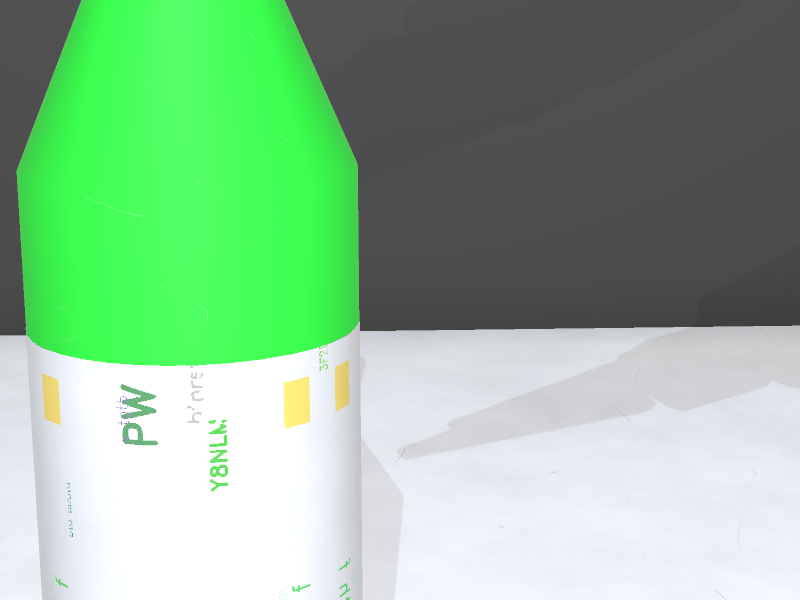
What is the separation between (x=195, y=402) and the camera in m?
0.330

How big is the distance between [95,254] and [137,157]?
22 mm

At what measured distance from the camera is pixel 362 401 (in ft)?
2.661

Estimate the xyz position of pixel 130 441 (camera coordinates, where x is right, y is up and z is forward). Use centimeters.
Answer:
(-5.7, -3.0, 33.3)

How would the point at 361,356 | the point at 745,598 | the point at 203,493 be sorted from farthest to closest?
the point at 361,356 → the point at 745,598 → the point at 203,493

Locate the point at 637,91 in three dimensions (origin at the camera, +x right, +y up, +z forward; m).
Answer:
(0.139, 0.122, 0.923)

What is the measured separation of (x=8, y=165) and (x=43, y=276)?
1.991 feet

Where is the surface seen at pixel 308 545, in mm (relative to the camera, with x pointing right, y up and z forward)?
(-20, -54, 349)

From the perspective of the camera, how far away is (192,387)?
1.079 ft

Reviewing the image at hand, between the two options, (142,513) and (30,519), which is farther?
(30,519)

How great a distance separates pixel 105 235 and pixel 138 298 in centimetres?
1.5

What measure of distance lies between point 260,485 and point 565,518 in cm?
33.2

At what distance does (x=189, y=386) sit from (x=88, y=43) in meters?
0.075

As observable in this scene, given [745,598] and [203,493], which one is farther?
[745,598]

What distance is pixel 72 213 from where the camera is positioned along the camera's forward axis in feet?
1.069

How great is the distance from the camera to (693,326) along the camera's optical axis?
957mm

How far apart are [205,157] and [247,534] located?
0.268 feet

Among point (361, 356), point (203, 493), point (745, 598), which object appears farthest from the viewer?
point (361, 356)

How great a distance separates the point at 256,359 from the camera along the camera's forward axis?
1.088 ft

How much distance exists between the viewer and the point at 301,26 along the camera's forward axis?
90.7cm

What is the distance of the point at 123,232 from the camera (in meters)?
0.322

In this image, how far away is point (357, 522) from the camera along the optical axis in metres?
0.368
